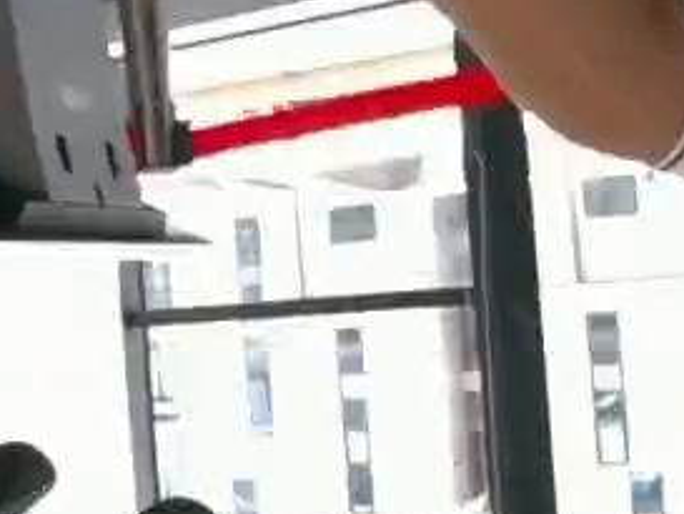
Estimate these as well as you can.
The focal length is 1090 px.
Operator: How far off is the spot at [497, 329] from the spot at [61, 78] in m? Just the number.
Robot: 2.13
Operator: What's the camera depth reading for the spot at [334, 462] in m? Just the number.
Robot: 3.39
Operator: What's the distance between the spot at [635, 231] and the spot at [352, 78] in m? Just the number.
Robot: 1.08
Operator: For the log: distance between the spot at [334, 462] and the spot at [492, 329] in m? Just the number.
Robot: 0.66
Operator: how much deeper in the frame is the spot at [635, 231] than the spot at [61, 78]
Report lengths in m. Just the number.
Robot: 1.94
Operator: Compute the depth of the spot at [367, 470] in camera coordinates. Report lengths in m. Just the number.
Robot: 3.36
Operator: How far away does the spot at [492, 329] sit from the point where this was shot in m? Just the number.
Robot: 3.16
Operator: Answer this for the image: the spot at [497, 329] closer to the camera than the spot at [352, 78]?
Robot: Yes
